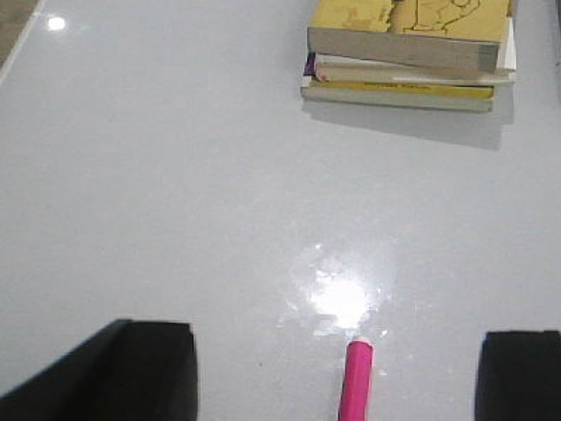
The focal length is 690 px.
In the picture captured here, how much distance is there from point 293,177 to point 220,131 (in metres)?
0.077

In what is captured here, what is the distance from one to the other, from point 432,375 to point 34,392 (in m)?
0.353

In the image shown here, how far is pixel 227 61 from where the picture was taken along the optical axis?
23.59 inches

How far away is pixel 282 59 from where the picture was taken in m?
0.594

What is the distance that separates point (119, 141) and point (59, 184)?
57 mm

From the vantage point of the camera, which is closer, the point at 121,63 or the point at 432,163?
the point at 432,163

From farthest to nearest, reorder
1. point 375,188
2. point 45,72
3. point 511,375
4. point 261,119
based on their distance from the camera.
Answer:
point 45,72 → point 261,119 → point 375,188 → point 511,375

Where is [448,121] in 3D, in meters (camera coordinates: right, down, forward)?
(0.132, -0.070, 0.533)

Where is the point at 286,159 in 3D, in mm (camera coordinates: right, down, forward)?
(5, -39, 526)

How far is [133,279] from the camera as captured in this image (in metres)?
0.474

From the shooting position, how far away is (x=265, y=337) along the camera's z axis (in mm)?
438

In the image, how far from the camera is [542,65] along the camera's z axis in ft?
1.842

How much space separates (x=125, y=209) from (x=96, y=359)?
1.387 feet

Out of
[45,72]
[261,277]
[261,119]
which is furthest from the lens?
[45,72]

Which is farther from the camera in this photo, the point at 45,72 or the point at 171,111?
the point at 45,72

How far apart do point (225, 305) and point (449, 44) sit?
0.810ft

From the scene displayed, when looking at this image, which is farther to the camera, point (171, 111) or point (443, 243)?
point (171, 111)

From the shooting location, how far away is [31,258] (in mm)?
492

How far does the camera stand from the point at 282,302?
0.452 metres

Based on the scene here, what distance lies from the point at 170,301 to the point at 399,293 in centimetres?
15.0

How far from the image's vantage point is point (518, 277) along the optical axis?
17.46 inches

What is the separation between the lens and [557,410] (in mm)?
87

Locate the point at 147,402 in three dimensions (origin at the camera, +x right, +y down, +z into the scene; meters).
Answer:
(-0.017, 0.025, 0.093)
